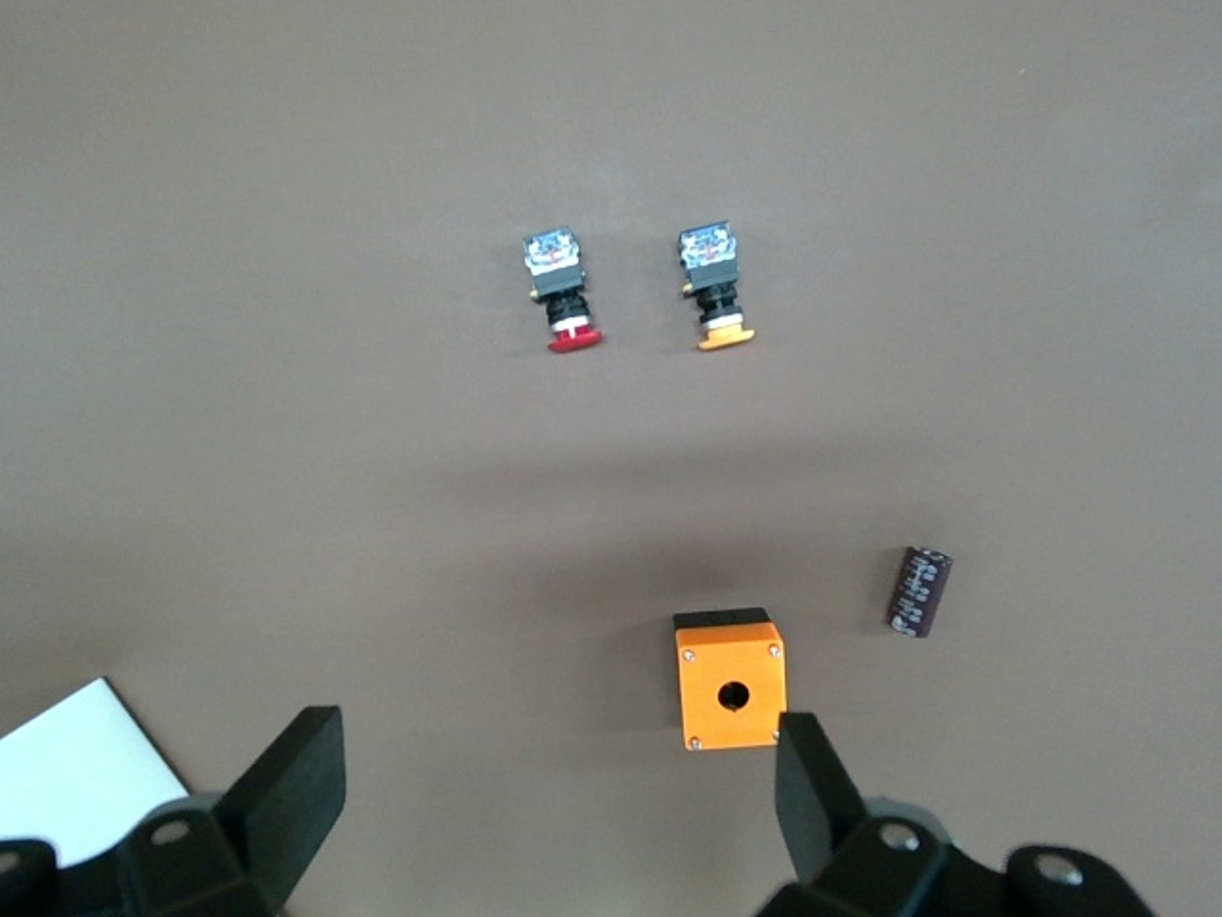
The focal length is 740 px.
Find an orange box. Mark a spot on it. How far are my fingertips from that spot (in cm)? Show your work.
Where the fingertips would meet: at (567, 730), depth ≈ 16.4 cm
Orange box: at (728, 650), depth ≈ 50.7 cm
Forward = object depth − fingertip depth = 50.7 − 16.4 = 34.3 cm
Right of the fingertips ≈ 8.8 cm
Down from the fingertips ≈ 7.0 cm
Total distance = √(forward² + right² + down²) = √(34.3² + 8.8² + 7.0²) = 36.1 cm
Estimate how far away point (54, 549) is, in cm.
56.1
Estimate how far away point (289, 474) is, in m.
0.55
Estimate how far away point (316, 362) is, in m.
0.54
